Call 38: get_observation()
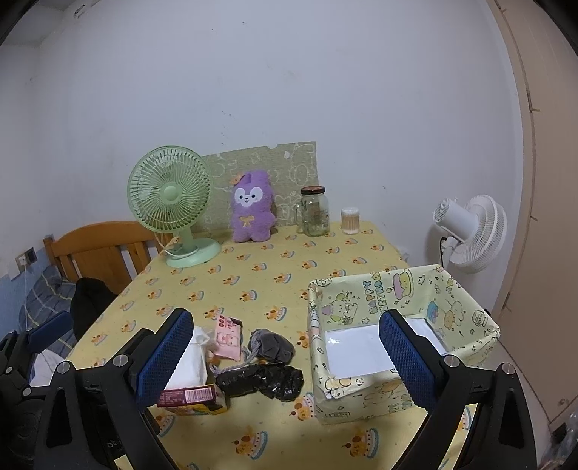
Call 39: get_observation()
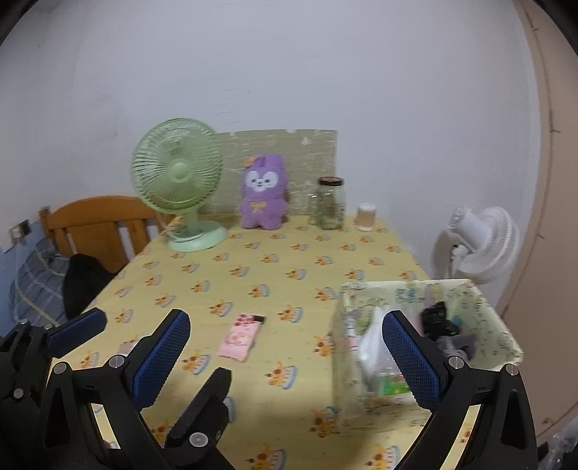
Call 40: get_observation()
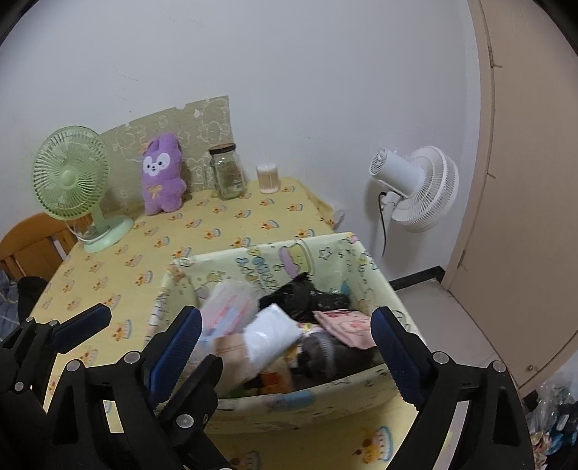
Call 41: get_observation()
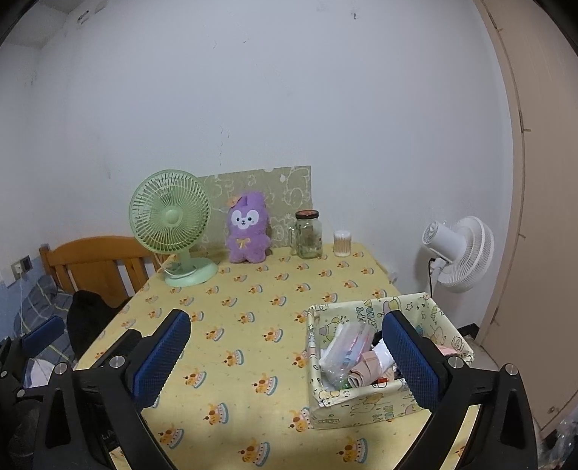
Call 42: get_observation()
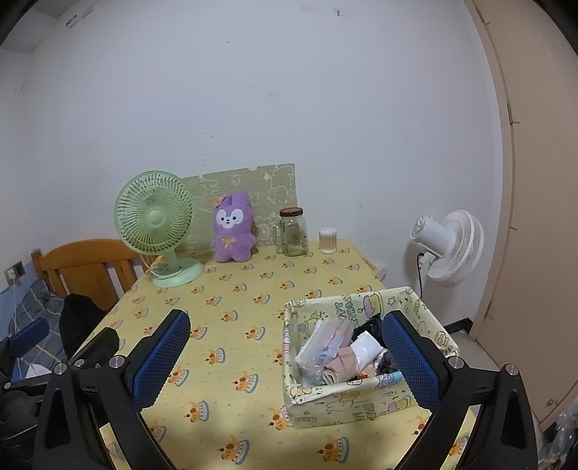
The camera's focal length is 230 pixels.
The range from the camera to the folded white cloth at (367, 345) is 245 mm.
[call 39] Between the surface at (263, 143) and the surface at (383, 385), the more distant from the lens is the surface at (263, 143).
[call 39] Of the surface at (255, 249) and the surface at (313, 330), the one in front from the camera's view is the surface at (313, 330).
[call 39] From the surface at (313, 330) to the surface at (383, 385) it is 165 mm.
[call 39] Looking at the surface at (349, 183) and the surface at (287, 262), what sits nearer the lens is the surface at (287, 262).
